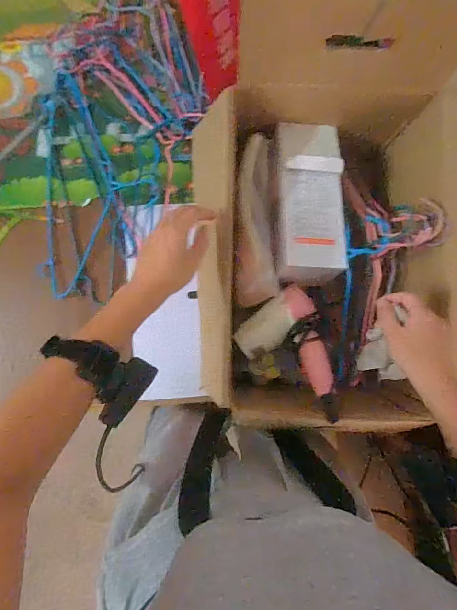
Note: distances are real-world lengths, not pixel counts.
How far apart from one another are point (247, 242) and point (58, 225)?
41.5cm

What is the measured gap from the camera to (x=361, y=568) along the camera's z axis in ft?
0.730

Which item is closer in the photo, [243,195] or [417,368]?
[417,368]

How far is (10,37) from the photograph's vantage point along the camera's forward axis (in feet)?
2.398

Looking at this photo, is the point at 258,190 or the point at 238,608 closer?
the point at 238,608

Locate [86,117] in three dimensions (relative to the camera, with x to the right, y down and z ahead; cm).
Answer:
(-27.9, -36.9, 72.3)

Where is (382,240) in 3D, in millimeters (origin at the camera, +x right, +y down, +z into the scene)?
(235, -98, 560)

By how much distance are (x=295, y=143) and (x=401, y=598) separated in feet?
1.923

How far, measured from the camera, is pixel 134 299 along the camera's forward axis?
15.33 inches

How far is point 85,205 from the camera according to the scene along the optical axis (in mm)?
732

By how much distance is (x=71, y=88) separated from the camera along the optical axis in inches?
28.29

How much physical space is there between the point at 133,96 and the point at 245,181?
0.352m

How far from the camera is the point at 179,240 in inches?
15.96

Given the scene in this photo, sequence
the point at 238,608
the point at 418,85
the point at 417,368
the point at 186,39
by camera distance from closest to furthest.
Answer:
the point at 238,608 → the point at 417,368 → the point at 418,85 → the point at 186,39

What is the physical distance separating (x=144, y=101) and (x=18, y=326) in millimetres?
505

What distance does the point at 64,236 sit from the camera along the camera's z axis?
732mm

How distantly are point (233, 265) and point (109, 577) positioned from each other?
0.411 m

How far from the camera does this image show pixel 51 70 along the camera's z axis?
0.717 meters

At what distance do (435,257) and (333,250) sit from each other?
0.279 metres

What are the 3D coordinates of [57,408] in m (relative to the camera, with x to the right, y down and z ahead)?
(-0.143, 0.086, 0.307)

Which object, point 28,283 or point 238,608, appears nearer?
point 238,608

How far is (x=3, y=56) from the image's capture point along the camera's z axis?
72.3 centimetres

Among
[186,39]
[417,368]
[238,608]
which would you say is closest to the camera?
[238,608]
